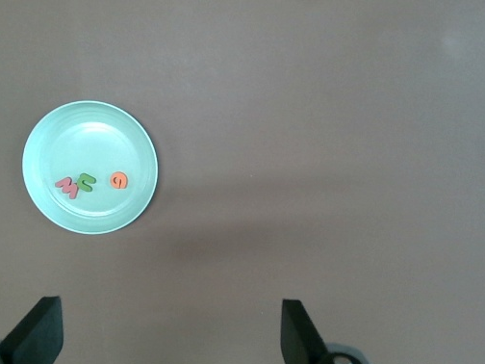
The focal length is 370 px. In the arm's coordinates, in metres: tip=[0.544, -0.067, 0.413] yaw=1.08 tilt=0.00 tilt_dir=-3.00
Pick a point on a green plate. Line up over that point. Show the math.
Green plate: at (91, 135)
Spot straight below the gripper: (190, 179)
Gap right in the image ≈ -0.148 m
Gap up in the image ≈ 0.068 m
Image right, in the arm's axes = (cos(yaw), sin(yaw)) = (cos(1.08), sin(1.08)) = (0.471, 0.882)
Image up, in the arm's axes = (-sin(yaw), cos(yaw)) = (-0.882, 0.471)
Move = gap right × image right + gap up × image up = -0.148 × (0.471, 0.882) + 0.068 × (-0.882, 0.471) = (-0.130, -0.099) m
Goal = tip + move = (0.544, -0.067) + (-0.130, -0.099) = (0.414, -0.166) m
Distance to move = √((-0.130)² + (-0.099)²) = 0.163 m
Lined up to begin with (within 0.02 m)? 0.163 ≥ 0.02, so no
